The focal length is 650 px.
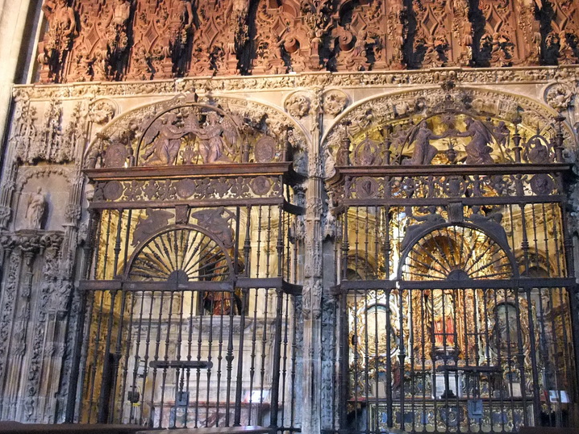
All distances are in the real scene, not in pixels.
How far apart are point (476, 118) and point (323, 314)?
11.2ft

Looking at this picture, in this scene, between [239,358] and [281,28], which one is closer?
[239,358]

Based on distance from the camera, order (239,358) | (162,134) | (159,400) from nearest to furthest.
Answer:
(239,358), (162,134), (159,400)

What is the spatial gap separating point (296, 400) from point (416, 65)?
16.7 ft

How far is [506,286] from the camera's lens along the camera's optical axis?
300 inches

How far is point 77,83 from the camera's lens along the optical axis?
9.94 m

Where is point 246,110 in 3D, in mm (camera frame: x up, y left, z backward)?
(1550, 624, -9495)

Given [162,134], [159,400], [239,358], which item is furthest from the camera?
[159,400]

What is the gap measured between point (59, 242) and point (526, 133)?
6.84 metres

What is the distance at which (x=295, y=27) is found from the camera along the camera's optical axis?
32.6ft

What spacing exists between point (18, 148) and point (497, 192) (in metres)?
6.78

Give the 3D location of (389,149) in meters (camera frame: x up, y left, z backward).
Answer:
(0.91, -1.35, -8.66)

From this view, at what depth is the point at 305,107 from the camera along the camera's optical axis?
9.25 meters

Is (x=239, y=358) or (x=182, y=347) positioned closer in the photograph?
(x=239, y=358)

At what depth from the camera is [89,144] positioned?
9.66 m

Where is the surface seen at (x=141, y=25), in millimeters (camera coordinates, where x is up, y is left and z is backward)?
(3034, 2333, -10371)

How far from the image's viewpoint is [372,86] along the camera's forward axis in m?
9.28

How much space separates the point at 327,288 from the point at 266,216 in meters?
4.71

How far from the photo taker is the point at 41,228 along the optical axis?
365 inches

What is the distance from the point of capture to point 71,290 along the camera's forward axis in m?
8.88

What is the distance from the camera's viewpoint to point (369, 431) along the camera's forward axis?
7786mm

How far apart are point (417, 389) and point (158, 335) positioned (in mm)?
5009

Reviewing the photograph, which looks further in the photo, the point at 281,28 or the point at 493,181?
the point at 281,28
